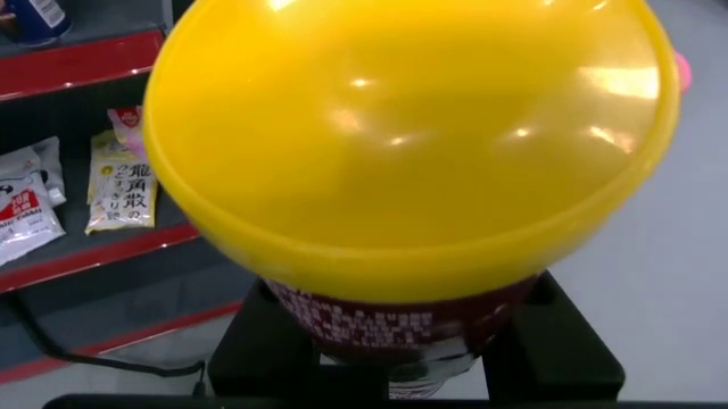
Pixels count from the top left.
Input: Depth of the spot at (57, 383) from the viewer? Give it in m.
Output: 1.025 m.
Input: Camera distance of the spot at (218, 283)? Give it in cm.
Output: 109.9 cm.
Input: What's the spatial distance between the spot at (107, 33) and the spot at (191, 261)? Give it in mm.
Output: 823 mm.
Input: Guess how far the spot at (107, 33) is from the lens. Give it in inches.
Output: 16.5 in.
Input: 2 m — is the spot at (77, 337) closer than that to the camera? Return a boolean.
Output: True
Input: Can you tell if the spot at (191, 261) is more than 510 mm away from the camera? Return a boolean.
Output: True
